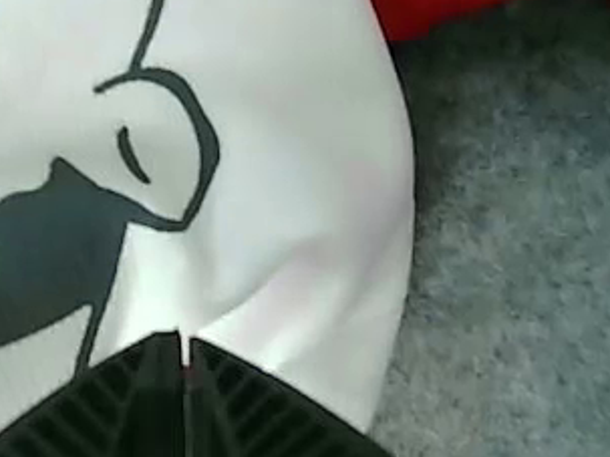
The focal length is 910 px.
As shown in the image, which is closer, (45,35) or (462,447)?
(45,35)

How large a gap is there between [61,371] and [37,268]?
0.016 metres

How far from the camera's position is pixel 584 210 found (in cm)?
20.0

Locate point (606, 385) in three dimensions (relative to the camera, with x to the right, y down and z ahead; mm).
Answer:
(66, 34, 207)

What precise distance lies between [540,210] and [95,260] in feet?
0.355

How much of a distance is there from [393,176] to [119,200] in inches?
1.93

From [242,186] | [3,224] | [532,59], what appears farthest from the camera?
[532,59]

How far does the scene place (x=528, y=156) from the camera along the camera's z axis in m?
0.198

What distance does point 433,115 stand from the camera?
197 millimetres

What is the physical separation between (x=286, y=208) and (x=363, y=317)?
0.030 metres

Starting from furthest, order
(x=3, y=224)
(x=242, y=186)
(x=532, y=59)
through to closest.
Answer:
(x=532, y=59), (x=242, y=186), (x=3, y=224)

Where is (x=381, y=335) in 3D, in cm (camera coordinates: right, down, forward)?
(1.4, 2.0, 17.1)

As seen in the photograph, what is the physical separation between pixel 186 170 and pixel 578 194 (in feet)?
0.325

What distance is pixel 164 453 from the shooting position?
4.58 inches

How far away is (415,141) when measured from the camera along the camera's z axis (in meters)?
0.199

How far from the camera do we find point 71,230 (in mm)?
125

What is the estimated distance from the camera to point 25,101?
0.120 m

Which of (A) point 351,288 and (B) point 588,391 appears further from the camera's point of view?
(B) point 588,391

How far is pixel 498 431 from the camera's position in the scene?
0.211m

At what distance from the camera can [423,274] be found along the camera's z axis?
0.205 metres

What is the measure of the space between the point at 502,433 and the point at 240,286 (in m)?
0.095

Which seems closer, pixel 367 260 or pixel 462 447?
pixel 367 260

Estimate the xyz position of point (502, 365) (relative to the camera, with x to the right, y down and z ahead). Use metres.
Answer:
(0.044, 0.030, 0.208)
